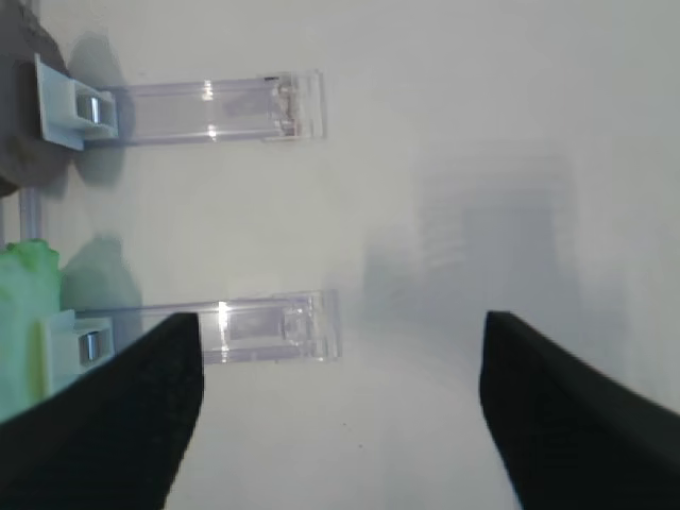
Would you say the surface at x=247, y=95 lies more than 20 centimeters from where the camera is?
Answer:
yep
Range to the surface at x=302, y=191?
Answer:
~29.7 centimeters
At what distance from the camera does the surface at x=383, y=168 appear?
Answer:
~29.6 centimeters
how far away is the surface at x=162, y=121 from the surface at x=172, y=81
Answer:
~2.4 centimeters
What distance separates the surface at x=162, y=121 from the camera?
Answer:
~29.8 centimeters
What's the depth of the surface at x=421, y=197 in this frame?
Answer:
~29.6 centimeters
